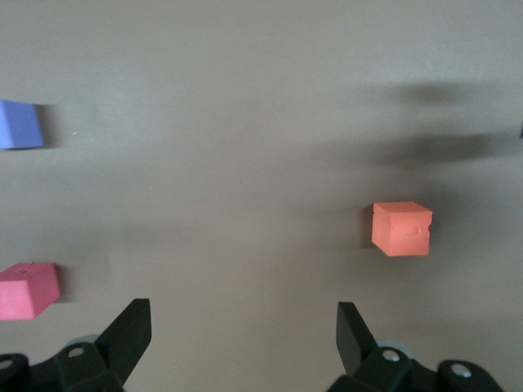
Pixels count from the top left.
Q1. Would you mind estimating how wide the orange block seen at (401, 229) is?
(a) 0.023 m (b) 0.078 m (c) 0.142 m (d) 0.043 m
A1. b

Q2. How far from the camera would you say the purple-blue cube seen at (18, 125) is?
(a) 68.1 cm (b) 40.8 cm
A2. b

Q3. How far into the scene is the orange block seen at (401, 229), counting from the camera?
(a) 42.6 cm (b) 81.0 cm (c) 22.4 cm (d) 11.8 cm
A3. a

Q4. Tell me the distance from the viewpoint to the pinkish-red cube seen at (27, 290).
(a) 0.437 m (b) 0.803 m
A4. a

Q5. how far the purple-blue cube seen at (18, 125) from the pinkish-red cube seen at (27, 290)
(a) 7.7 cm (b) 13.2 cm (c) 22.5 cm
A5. c

